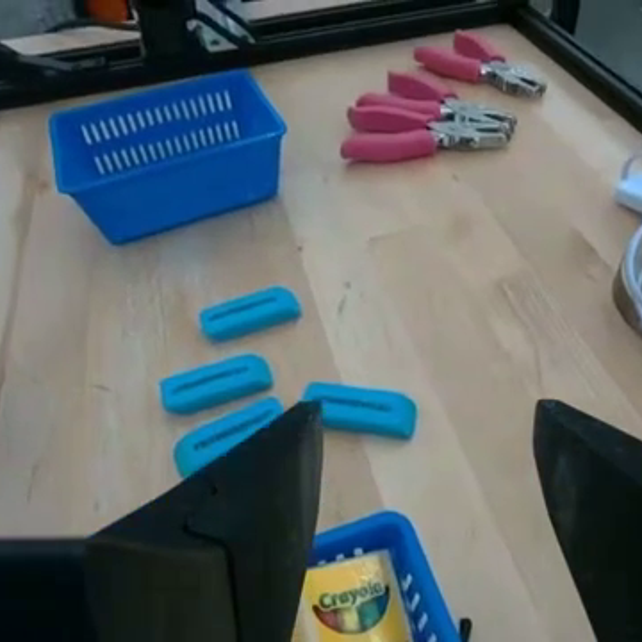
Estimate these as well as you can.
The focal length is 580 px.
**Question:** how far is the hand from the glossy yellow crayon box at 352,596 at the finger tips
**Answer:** 11.8 centimeters

